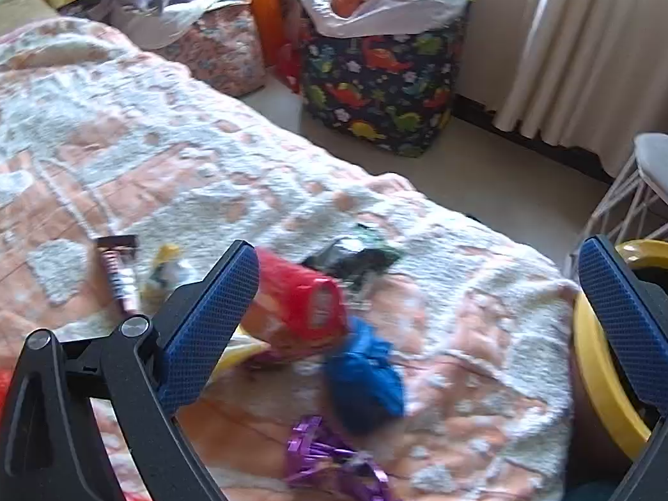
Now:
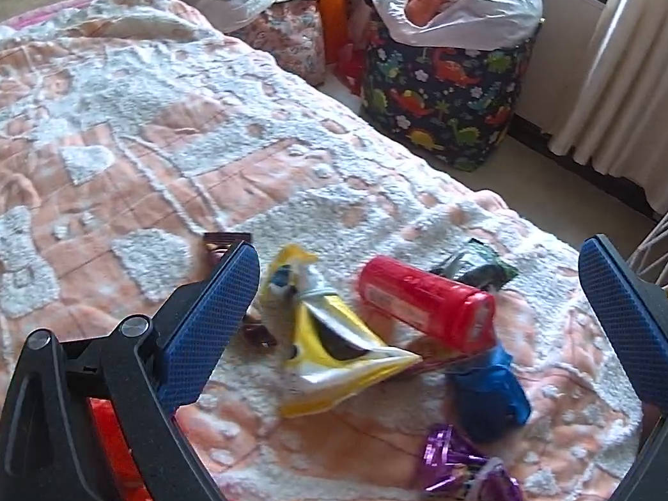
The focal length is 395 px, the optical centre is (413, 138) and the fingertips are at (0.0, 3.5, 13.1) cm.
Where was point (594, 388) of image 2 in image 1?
[496, 375]
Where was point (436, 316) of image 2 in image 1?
[283, 304]
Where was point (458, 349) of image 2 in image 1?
[305, 336]
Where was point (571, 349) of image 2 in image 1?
[464, 333]
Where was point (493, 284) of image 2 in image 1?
[373, 269]
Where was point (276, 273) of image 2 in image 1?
[156, 270]
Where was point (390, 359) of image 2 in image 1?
[235, 348]
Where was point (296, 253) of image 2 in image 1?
[172, 250]
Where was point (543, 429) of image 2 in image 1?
[431, 421]
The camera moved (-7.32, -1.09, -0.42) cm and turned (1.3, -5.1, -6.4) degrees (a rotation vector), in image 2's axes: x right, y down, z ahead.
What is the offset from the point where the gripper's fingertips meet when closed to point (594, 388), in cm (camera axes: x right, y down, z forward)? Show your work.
Same point in image 1: (496, 375)
Lens distortion: too large to triangulate
Estimated depth ~ 21.8 cm
Right of the camera ~ 12.9 cm
Down from the camera ~ 17.8 cm
Offset = (right, down, depth) - fingertips = (12.9, 17.8, 21.8) - (0.0, 3.5, 13.1) = (12.9, 14.3, 8.7) cm
If I closed now, would that point be between the fingertips? no
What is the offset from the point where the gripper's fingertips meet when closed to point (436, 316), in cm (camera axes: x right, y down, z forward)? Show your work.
Same point in image 1: (283, 304)
Lens distortion: too large to triangulate
Estimated depth ~ 19.2 cm
Right of the camera ~ 1.2 cm
Down from the camera ~ 9.3 cm
Offset = (right, down, depth) - fingertips = (1.2, 9.3, 19.2) - (0.0, 3.5, 13.1) = (1.2, 5.8, 6.1) cm
If I closed now, would that point be between the fingertips? no
